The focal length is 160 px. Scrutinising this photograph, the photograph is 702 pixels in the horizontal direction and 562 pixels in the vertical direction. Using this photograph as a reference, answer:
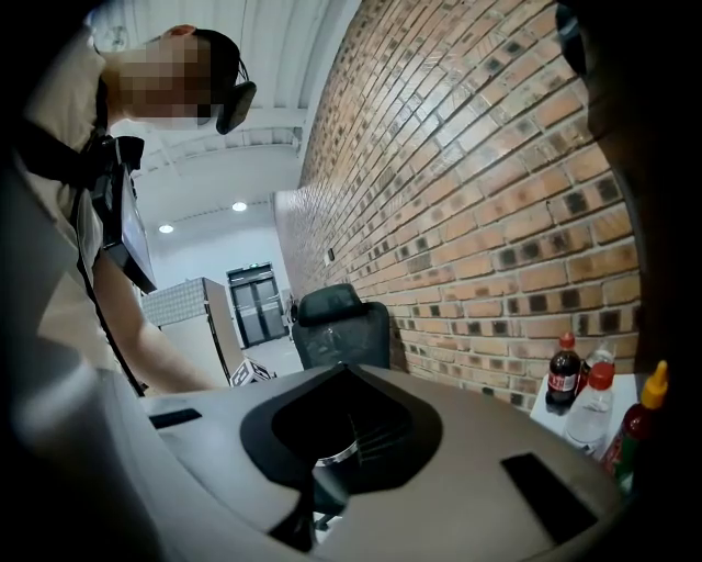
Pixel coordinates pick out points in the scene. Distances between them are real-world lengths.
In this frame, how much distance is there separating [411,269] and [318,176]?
1.076 meters

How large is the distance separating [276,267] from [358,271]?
5300 millimetres

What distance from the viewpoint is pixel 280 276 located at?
5.608 metres

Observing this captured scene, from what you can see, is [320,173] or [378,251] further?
[320,173]

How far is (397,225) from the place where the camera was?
59.6 centimetres

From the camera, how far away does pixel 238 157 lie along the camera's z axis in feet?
4.394

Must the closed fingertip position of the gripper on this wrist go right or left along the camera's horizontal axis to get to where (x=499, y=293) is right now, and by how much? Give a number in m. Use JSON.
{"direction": "right", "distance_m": 0.387}

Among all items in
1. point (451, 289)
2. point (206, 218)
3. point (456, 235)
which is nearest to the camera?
point (456, 235)

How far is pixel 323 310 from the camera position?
0.782 m

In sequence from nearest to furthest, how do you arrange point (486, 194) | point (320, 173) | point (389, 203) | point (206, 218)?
1. point (486, 194)
2. point (389, 203)
3. point (320, 173)
4. point (206, 218)

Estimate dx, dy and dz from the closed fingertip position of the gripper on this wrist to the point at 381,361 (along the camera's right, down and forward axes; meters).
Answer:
(0.161, 0.308, 0.583)

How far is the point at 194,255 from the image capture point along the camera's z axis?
4.590m

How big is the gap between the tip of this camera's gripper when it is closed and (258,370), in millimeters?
249

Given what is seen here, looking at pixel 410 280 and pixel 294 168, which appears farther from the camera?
pixel 294 168

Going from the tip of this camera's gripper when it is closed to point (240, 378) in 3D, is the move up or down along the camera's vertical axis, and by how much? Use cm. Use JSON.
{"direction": "down", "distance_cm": 12.7}

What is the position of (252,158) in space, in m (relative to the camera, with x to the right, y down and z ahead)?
(-1.010, -1.318, 1.397)

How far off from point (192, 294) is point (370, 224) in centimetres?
235.9

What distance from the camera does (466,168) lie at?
313 mm

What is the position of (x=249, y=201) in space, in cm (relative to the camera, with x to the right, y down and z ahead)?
(-371.3, -304.8, 543.4)

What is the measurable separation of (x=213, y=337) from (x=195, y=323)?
30.5 cm

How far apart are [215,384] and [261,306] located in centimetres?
408.8

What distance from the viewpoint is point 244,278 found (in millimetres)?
5328

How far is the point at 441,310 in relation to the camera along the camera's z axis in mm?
505

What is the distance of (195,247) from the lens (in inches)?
181.61

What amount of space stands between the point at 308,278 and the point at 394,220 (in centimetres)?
191.2

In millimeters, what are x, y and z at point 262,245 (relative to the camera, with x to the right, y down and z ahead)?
(-3019, -1287, 5499)

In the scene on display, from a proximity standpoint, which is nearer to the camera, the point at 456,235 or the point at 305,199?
the point at 456,235
